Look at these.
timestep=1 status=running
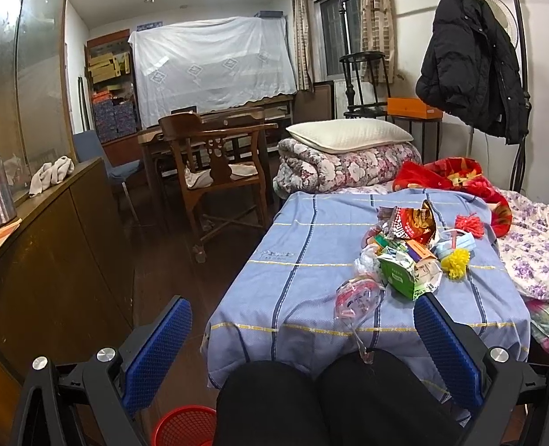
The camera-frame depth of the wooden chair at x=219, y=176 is 1289 mm.
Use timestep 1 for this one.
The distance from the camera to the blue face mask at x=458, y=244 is 397 mm.
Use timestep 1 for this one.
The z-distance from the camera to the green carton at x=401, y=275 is 351 mm.
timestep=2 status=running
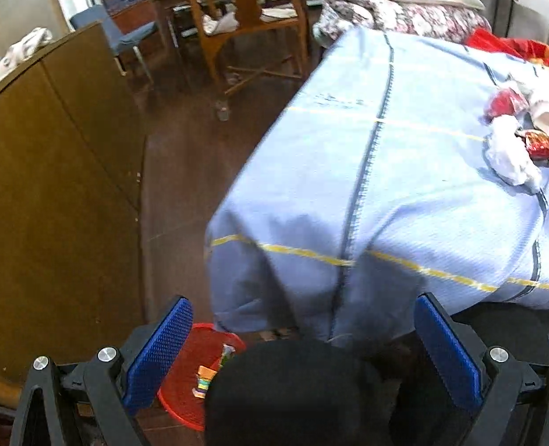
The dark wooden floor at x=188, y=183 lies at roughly 980 mm from the camera.
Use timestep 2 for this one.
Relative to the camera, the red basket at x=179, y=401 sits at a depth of 440 mm.
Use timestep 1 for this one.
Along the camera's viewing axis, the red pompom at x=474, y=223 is 454 mm out.
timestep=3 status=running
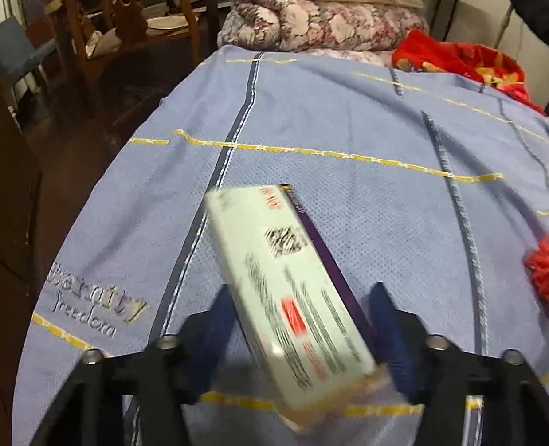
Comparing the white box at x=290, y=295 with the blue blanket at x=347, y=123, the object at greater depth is the blue blanket.
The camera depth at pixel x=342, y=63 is 270 mm.
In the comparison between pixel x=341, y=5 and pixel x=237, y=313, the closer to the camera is pixel x=237, y=313.
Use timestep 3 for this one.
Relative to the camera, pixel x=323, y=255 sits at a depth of 116 mm.
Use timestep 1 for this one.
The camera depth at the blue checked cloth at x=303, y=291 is 418 mm.
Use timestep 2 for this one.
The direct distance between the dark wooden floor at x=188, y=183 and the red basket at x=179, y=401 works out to 744 mm.
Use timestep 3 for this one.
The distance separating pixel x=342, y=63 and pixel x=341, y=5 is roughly 670 mm.
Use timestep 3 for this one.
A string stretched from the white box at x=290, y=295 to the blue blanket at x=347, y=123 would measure 157 mm.
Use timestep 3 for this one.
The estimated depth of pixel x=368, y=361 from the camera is 88 mm.
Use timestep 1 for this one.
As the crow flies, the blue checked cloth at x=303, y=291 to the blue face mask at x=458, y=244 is 283 mm.
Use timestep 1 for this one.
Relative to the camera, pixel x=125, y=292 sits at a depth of 1033 mm.
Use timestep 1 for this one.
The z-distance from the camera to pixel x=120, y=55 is 2429 mm.
